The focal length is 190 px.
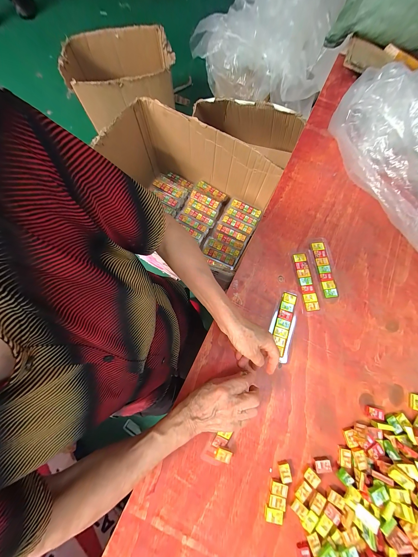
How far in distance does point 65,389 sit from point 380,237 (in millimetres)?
628

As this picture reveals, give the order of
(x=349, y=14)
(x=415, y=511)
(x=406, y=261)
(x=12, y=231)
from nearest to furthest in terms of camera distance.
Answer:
1. (x=12, y=231)
2. (x=415, y=511)
3. (x=406, y=261)
4. (x=349, y=14)

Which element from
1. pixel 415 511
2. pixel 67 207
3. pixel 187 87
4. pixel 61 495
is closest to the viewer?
pixel 67 207

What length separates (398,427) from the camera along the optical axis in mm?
327

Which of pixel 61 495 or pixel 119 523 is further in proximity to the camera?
pixel 119 523

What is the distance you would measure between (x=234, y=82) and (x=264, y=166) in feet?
2.68

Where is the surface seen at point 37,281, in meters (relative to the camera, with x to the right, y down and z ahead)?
(-0.154, 0.003, 0.170)

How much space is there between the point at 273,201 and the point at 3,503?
586 mm

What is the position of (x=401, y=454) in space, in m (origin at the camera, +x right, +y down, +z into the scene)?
(0.313, 0.286, 0.307)

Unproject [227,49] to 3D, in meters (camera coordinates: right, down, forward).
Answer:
(0.106, -1.312, 1.081)

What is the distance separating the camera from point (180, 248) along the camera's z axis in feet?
1.01

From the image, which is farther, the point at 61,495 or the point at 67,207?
the point at 61,495

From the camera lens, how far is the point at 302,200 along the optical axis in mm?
445

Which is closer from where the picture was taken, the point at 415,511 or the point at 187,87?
the point at 415,511

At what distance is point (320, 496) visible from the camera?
11.92 inches

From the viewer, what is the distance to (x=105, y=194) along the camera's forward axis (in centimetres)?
20.3

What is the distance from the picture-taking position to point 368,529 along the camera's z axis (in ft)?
0.93

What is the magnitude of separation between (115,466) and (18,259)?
0.29 meters

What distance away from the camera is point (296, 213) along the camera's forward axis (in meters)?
0.44

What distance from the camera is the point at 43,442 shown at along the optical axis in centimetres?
20.6

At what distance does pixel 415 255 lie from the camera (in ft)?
1.35

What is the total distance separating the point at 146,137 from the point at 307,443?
973 millimetres

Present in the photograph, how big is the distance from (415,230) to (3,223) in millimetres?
605
